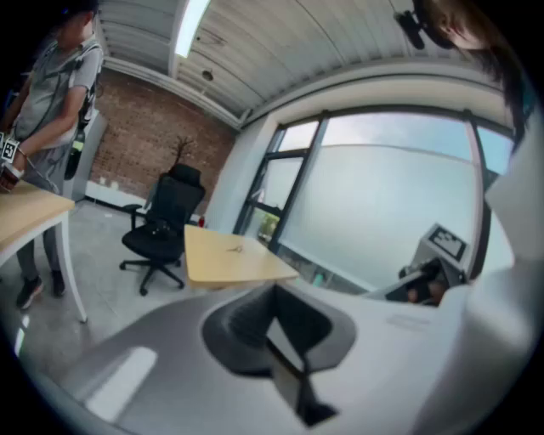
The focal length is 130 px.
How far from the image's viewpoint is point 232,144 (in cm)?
273.0

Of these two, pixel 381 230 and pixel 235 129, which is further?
pixel 235 129

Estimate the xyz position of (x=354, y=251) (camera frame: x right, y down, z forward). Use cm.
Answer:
(68.1, 28.2, 94.9)

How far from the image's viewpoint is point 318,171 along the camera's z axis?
1.394 metres

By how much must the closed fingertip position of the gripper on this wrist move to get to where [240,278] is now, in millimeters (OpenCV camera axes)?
(-147, 199, 391)

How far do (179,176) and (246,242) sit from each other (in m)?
0.988

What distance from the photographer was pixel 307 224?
1.335 m

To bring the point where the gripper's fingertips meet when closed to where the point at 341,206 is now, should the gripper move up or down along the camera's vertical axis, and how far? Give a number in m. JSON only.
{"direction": "up", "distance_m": 0.169}

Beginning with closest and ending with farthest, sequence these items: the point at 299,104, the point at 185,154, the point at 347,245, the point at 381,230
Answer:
the point at 381,230
the point at 347,245
the point at 299,104
the point at 185,154

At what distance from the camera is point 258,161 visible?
2.066 m

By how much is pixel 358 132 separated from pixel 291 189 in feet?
3.391

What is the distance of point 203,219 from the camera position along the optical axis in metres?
2.312

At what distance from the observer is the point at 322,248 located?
1.154 meters

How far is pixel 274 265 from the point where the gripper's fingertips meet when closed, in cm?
71.2

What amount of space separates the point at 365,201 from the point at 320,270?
75.3 cm

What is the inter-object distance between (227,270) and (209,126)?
121.01 inches

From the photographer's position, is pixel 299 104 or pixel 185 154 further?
pixel 185 154

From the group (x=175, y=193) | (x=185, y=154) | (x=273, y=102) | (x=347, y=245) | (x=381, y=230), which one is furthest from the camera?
(x=185, y=154)

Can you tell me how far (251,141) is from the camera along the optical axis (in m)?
2.063

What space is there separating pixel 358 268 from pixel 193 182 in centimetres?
175.5

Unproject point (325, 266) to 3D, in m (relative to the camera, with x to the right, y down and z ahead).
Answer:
(0.474, 0.440, 1.086)

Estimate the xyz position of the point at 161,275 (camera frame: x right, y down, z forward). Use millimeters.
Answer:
(-1159, 596, 1011)

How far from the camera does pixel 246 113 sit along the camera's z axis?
88.57 inches

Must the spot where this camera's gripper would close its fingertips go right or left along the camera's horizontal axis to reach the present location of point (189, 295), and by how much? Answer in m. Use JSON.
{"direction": "left", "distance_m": 0.819}

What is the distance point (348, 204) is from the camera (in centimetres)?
107.7

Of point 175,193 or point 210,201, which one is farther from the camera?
point 210,201

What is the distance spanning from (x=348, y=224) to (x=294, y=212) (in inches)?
24.64
